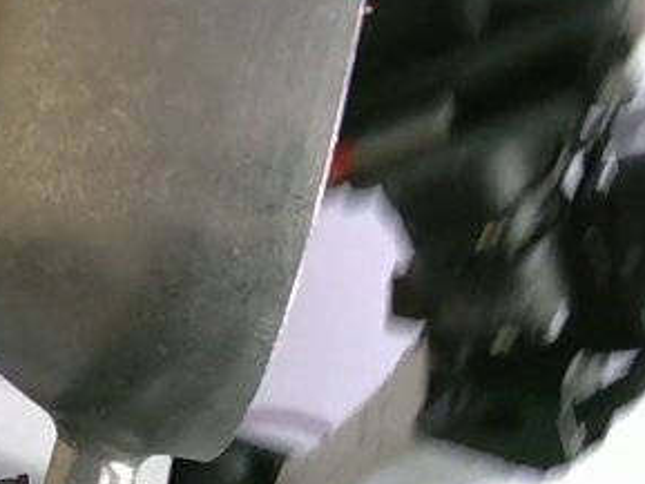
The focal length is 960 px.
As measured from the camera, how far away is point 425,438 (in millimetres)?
405

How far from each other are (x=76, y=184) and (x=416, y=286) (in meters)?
0.26

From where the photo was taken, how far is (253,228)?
113 mm

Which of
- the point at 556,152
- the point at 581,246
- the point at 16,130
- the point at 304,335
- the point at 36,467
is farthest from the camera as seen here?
the point at 304,335

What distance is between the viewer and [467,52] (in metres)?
0.27

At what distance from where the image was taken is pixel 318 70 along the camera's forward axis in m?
0.11

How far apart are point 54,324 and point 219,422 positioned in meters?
0.03

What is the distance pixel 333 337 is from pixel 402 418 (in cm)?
38.4

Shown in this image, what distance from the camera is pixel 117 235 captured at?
0.11 meters

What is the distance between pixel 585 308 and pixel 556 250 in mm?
31

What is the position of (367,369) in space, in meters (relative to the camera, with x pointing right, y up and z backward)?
(0.034, -0.108, -0.824)

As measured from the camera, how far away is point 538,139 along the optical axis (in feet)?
0.94

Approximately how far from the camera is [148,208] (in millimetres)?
110

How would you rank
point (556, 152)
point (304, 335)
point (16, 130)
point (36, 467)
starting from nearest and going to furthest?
point (16, 130) < point (556, 152) < point (36, 467) < point (304, 335)

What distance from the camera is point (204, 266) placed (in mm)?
112

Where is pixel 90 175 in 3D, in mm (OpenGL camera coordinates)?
(-27, 8, -110)

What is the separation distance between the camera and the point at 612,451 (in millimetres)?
895

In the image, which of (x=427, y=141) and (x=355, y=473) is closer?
(x=427, y=141)

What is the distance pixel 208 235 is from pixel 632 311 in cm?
25.5

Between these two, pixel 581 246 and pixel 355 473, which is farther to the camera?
pixel 355 473

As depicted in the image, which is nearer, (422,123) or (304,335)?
(422,123)

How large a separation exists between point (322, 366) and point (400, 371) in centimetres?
38.7

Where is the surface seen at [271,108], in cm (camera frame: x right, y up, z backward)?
(-0.6, 1.5, -11.3)
